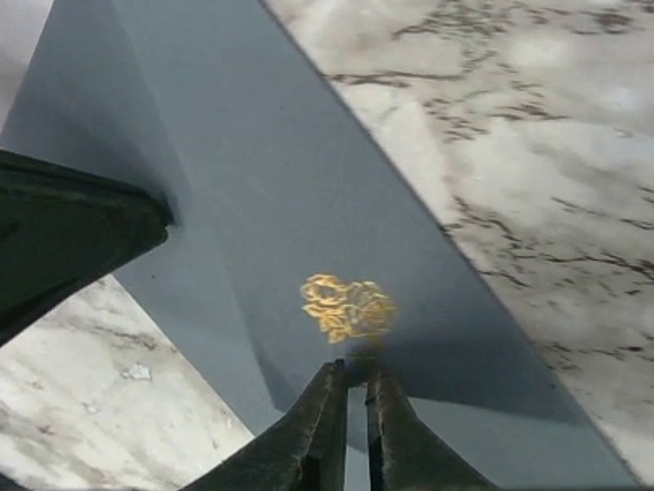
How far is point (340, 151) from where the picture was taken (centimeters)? 14.0 cm.
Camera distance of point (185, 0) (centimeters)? 14.4 cm.
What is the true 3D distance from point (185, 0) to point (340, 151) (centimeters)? 4.7 cm.
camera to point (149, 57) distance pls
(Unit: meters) 0.158 m.
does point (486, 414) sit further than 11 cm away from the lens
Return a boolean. True
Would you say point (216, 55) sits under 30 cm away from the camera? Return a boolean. True
